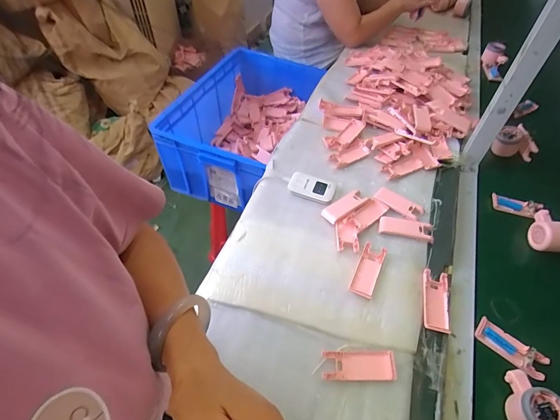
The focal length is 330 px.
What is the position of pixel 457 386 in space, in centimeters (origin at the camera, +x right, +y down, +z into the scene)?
(25.9, 25.7, 45.8)

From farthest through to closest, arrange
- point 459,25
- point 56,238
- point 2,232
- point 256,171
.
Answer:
point 459,25 → point 256,171 → point 56,238 → point 2,232

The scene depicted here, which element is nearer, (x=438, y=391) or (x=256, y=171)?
(x=438, y=391)

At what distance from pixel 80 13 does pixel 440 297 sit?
1.625 m

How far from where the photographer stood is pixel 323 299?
538 millimetres

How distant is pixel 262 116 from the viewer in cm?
122.3

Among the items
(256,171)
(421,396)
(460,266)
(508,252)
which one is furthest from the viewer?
(256,171)

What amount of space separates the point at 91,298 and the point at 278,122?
1017mm

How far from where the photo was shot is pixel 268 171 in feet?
2.390

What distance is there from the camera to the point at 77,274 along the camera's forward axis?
226 millimetres

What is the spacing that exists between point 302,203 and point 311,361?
0.307 meters

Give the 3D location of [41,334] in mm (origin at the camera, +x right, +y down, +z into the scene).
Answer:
(-140, 73, 201)

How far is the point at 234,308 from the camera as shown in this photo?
530 millimetres

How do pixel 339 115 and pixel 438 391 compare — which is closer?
pixel 438 391

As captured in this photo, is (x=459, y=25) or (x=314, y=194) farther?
(x=459, y=25)

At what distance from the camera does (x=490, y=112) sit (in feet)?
2.164

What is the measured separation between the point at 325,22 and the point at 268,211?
2.618 feet

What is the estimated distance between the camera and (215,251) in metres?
1.401

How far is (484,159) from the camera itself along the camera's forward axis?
2.473ft

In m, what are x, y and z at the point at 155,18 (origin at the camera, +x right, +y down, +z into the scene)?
(-0.752, -1.165, 2.076)

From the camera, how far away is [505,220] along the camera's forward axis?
671 millimetres

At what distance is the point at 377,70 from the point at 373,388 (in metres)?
0.847

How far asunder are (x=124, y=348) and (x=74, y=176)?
0.130m
